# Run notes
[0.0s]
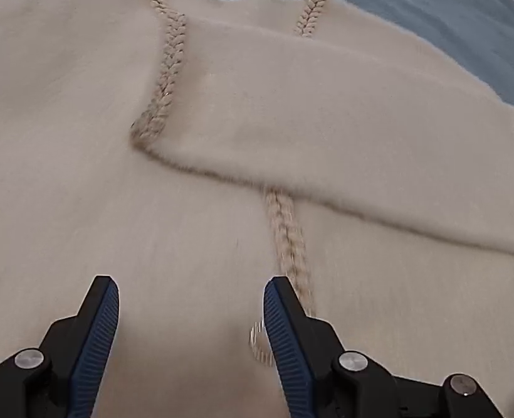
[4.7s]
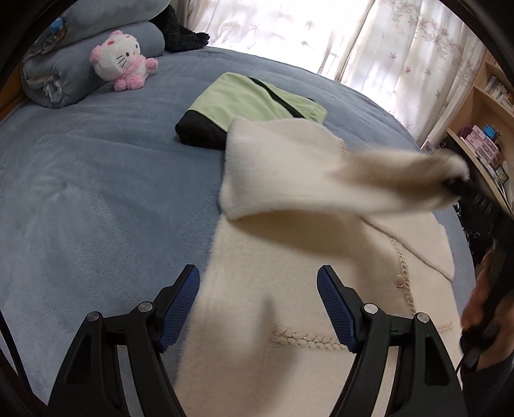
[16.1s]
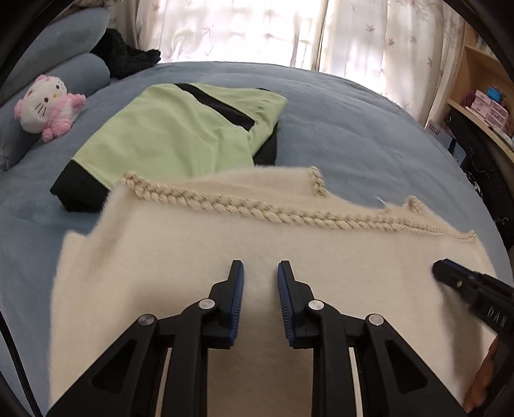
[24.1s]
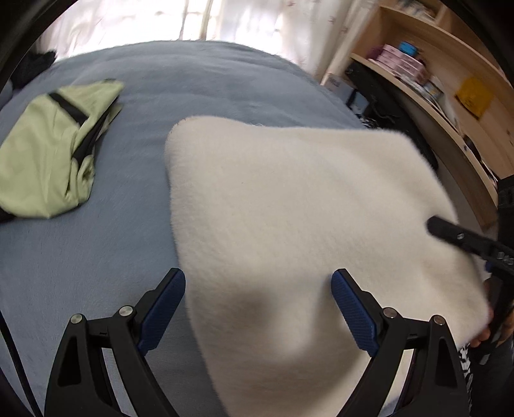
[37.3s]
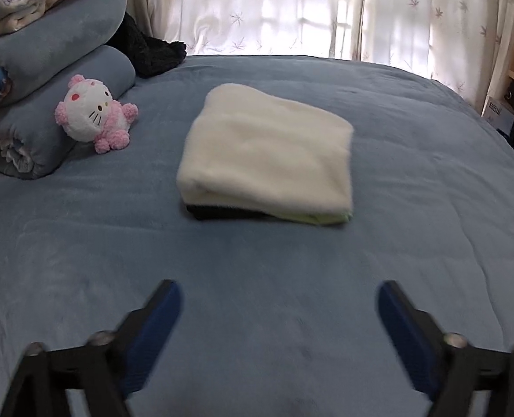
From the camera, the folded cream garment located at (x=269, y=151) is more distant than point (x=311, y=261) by 5.5 centimeters.
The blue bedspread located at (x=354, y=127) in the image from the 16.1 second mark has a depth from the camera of 39.1 centimeters.
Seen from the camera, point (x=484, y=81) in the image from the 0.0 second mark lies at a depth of 38.2 centimeters.
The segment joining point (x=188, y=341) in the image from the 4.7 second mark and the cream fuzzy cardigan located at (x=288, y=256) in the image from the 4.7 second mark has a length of 14.0 centimeters.
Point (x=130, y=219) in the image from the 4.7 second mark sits 19.9 centimeters from the camera.
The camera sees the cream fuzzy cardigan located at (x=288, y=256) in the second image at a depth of 21.9 centimeters.
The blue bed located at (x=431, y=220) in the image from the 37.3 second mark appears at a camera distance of 42.3 centimeters.
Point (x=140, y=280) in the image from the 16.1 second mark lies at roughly 10.7 centimeters from the camera.
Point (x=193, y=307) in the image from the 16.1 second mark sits 7.1 centimeters from the camera.
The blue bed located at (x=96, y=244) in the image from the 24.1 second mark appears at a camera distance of 14.7 centimeters.
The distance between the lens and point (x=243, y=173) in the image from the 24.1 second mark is 15.3 centimeters.
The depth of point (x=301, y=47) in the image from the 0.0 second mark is 30.7 centimeters.
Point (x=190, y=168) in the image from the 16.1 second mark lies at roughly 19.9 centimeters from the camera.
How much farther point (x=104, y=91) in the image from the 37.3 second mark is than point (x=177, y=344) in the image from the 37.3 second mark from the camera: 27.3 centimeters.
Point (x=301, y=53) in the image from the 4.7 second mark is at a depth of 90.2 centimeters.
